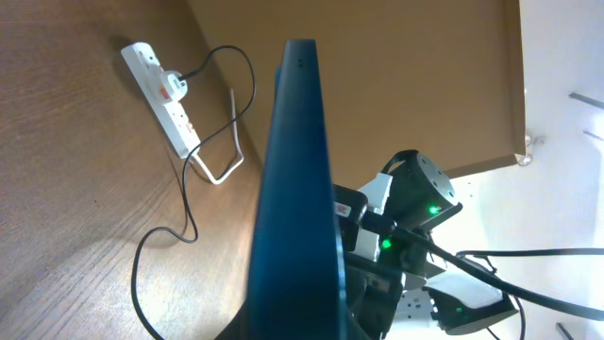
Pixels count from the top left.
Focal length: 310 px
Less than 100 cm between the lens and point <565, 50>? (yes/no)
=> no
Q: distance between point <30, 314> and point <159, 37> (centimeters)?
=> 53.6 cm
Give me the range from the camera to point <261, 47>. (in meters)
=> 0.863 m
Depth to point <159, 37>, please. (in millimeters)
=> 623 mm
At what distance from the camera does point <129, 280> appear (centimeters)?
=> 38.1 cm
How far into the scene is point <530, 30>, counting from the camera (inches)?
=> 87.5 in
